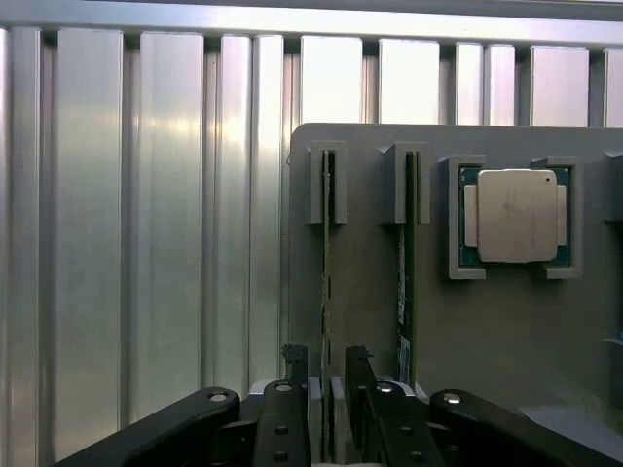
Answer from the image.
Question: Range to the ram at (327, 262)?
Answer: 167mm.

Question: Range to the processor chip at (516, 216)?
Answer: 175mm.

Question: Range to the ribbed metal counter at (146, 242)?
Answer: 190mm.

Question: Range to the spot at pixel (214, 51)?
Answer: 194mm.

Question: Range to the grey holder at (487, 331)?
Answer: 189mm.

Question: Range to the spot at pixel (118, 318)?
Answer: 189mm.

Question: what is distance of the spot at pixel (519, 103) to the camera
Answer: 200mm.

